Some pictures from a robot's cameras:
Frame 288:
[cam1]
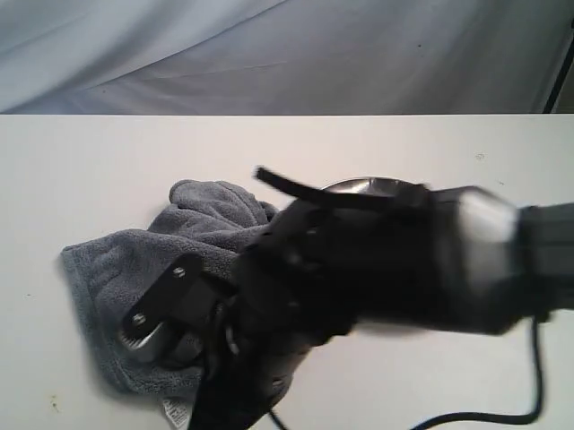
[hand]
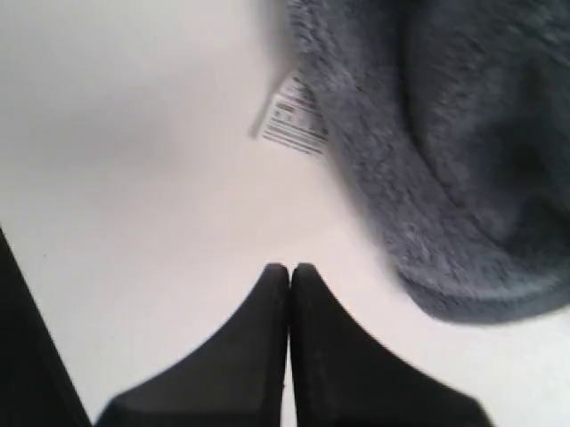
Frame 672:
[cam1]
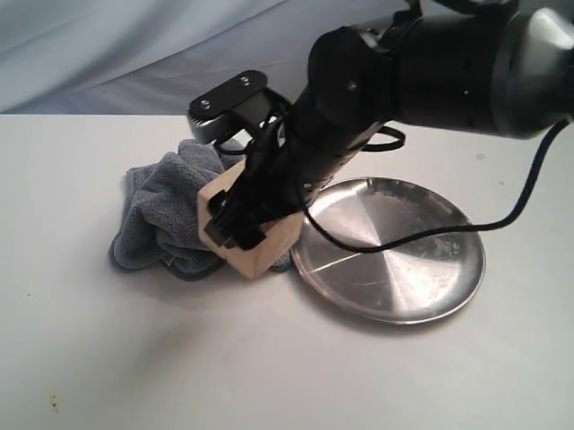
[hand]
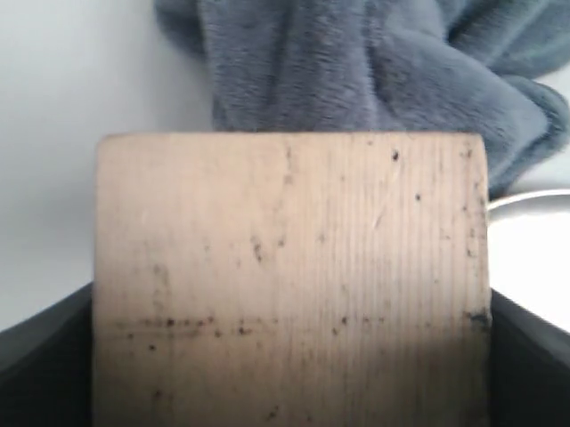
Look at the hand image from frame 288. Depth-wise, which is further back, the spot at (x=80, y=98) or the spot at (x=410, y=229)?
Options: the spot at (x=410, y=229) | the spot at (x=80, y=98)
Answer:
the spot at (x=80, y=98)
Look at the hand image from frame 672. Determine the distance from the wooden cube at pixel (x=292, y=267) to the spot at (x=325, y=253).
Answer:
0.007 m.
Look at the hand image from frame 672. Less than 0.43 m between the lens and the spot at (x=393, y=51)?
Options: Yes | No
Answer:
Yes
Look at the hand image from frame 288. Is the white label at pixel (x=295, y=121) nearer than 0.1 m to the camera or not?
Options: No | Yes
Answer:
No
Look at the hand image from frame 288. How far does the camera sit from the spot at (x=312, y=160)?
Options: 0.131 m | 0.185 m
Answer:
0.185 m
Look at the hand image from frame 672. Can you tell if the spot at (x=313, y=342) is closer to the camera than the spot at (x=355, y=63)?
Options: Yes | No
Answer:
Yes
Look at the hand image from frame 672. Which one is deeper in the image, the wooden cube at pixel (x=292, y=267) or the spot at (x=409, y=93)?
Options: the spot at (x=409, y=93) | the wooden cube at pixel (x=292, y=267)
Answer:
the spot at (x=409, y=93)
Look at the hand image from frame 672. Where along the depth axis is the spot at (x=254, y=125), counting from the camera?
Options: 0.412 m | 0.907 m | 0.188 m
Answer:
0.188 m
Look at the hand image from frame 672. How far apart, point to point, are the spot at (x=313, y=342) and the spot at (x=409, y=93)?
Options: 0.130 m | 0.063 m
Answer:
0.130 m
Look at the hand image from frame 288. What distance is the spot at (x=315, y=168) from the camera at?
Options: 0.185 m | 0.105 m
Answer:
0.185 m
